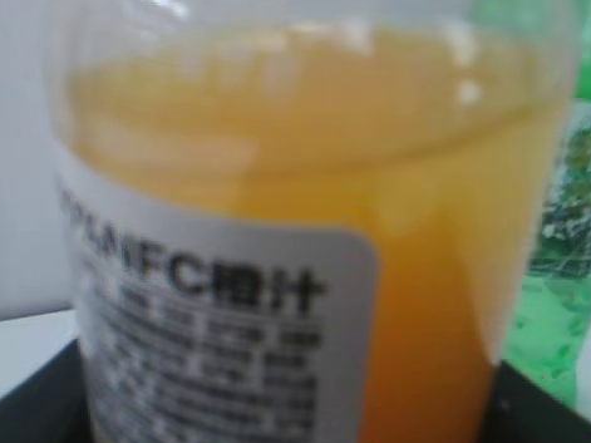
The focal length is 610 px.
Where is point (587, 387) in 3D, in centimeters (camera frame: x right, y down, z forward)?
(13.9, 7.8, 31.0)

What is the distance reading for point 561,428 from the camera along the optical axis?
0.258ft

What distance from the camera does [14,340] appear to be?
0.306m

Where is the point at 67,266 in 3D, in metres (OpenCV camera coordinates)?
(-0.122, 0.024, 0.327)

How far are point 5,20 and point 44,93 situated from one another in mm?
36

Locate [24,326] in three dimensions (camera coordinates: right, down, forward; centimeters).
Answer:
(-13.9, 5.4, 31.6)

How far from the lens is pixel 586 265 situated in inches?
8.21

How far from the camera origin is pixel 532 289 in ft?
0.716

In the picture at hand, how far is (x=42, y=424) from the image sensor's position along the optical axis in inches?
3.00

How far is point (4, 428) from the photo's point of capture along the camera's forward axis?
75mm

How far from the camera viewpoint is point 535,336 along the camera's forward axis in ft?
0.741

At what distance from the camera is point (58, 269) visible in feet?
1.067

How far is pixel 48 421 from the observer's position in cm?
7.7

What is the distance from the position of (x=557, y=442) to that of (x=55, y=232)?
28.6 centimetres
